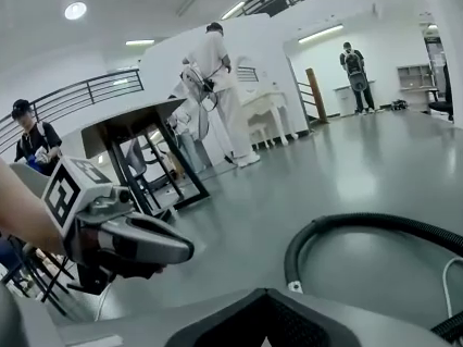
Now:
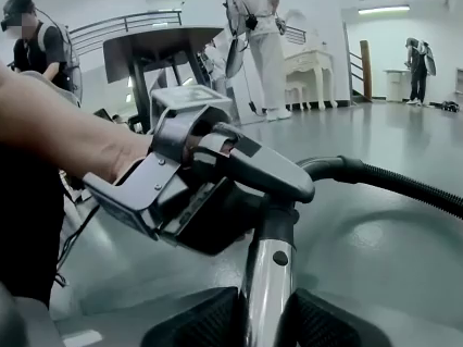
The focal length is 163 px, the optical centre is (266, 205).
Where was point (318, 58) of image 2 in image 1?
[272, 99]
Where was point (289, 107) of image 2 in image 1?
[256, 147]
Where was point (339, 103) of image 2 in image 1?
[299, 134]
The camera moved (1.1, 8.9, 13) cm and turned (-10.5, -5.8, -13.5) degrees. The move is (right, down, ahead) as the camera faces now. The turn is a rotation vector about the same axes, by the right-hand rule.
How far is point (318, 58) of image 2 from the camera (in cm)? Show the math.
In image 1: (272, 99)
Lens distortion: too large to triangulate
Depth by eye ≈ 157.5 cm
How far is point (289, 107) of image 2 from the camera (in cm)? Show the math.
In image 1: (256, 147)
Lens distortion: too large to triangulate
Depth by eye ≈ 239.5 cm
